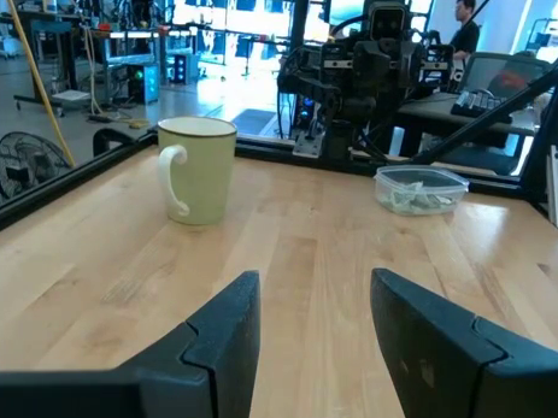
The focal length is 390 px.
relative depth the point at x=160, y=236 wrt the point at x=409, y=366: 37 cm
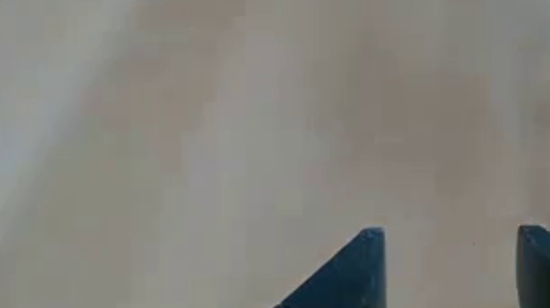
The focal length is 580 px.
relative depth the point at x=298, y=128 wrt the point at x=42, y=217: 3 cm
